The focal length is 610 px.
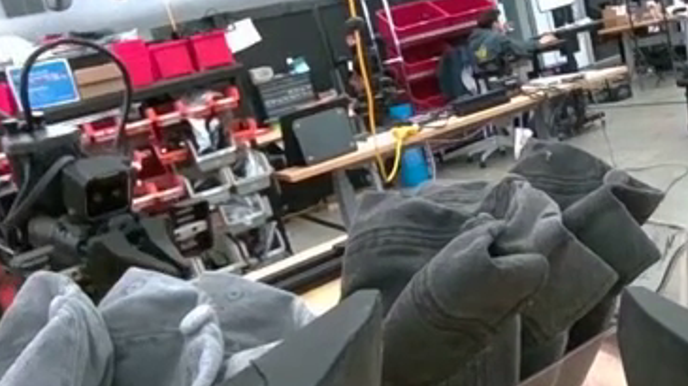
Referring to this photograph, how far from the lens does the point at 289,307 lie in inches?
13.54

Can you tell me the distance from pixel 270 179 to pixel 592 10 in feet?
14.605

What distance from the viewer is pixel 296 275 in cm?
87.1

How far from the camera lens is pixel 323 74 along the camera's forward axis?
19.378 feet

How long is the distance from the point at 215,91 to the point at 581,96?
1971mm

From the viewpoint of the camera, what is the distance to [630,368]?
0.091 meters

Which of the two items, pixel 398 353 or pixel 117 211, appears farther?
pixel 117 211

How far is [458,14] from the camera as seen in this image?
5.514 metres

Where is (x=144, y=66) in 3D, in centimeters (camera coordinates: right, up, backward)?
(-76.0, 48.8, -250.6)

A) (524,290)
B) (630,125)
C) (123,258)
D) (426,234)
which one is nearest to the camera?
(524,290)

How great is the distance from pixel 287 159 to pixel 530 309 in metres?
2.507

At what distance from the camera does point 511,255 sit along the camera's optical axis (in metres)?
0.279

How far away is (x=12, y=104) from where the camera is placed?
7.934 ft

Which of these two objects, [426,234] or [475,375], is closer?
[475,375]

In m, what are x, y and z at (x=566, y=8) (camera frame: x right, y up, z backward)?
(2.155, 1.793, -5.643)

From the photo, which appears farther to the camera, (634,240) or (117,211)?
(117,211)

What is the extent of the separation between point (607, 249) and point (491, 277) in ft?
0.277

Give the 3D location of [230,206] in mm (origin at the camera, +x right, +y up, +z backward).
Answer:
(-446, -56, -2562)

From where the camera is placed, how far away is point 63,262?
0.559m

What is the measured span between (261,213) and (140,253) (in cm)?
206.5

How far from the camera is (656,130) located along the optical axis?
15.514 feet

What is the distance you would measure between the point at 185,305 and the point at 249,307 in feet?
0.151

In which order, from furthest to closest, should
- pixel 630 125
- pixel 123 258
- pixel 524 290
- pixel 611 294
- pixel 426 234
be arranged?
pixel 630 125, pixel 123 258, pixel 426 234, pixel 611 294, pixel 524 290
